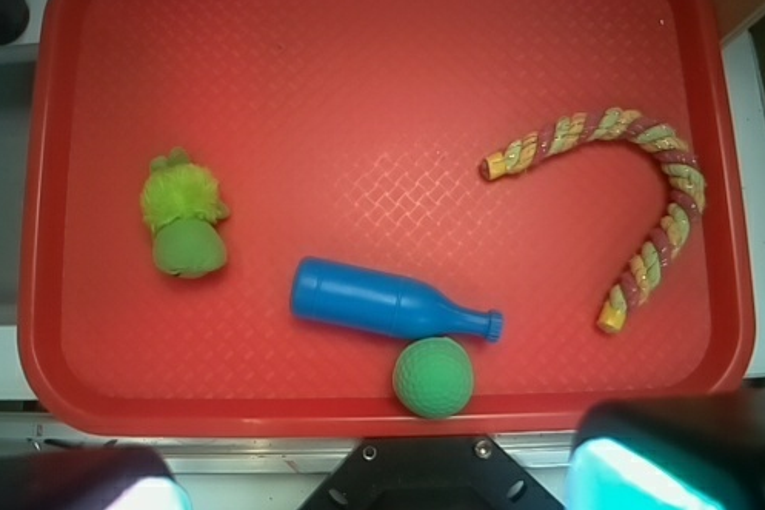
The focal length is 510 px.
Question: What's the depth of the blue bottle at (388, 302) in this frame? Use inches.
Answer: About 9.8 inches

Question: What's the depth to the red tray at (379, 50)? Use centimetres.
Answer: About 28.9 centimetres

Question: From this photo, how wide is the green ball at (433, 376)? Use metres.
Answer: About 0.040 metres

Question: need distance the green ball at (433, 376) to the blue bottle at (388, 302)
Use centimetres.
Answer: About 4.1 centimetres

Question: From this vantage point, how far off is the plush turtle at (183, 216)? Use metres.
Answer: About 0.253 metres

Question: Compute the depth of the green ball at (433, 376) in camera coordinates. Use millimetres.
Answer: About 243 millimetres

